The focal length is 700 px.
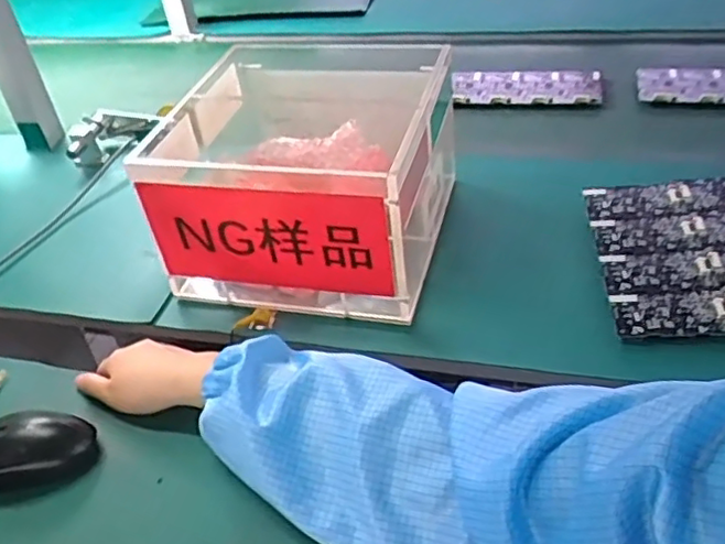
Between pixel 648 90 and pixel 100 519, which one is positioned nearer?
pixel 100 519

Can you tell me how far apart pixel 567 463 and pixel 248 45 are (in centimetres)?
112.1

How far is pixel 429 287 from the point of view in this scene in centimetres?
68.4

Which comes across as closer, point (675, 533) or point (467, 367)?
point (675, 533)

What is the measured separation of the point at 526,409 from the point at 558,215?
0.363 m

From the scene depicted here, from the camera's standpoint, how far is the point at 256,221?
631 millimetres

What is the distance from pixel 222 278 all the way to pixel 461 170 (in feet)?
1.036

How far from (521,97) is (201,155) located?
472 mm

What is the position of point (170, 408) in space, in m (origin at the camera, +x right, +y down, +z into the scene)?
(-0.153, 0.108, 0.559)

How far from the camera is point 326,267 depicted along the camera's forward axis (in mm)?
642

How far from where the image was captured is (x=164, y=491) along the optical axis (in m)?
0.515

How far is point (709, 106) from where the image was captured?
2.898 ft

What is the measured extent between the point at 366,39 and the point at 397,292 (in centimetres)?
75.9

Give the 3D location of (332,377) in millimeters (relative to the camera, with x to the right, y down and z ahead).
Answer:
(-22, 75, 502)

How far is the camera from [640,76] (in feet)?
3.111

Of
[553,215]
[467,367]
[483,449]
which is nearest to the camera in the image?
[483,449]

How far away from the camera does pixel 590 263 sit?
68.5cm

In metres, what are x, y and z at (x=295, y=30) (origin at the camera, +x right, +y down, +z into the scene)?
(-0.123, -0.447, 1.299)

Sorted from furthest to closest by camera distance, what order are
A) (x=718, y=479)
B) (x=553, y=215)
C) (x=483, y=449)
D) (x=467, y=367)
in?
(x=553, y=215)
(x=467, y=367)
(x=483, y=449)
(x=718, y=479)

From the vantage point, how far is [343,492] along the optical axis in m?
0.462

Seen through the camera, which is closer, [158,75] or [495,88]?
[495,88]

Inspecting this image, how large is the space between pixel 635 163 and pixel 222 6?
3.137 feet

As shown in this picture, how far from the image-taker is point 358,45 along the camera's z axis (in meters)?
1.280
